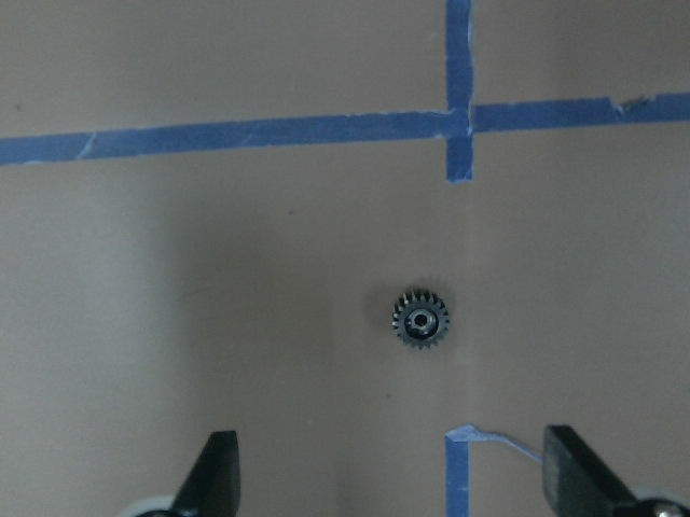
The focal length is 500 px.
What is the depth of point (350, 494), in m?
0.219
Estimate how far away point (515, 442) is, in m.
0.211
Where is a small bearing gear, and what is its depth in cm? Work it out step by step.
Position in the image: (421, 315)
Edges: (421, 290), (421, 348)
Apparent size = 348 - 290 = 58 px
Physical size ≈ 2.3 cm
Depth = focal length × physical size / apparent size = 500 × 2.3 / 58 = 19.8 cm
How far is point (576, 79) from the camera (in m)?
0.179
